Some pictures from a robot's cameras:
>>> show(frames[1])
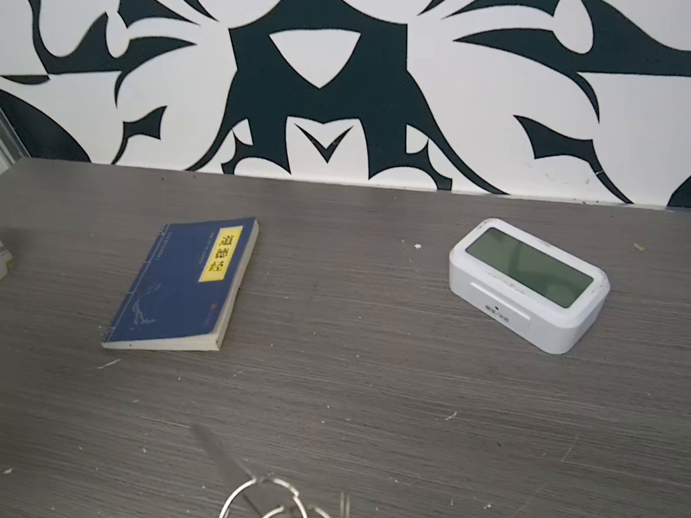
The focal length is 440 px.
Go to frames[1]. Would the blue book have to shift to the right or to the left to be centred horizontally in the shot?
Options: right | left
right
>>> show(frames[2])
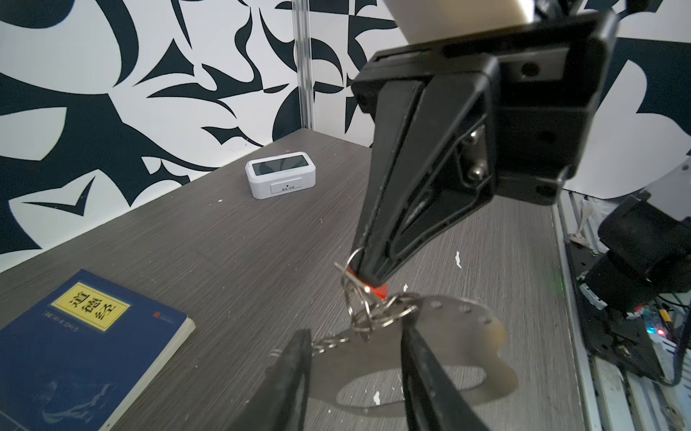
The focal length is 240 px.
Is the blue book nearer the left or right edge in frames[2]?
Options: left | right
left
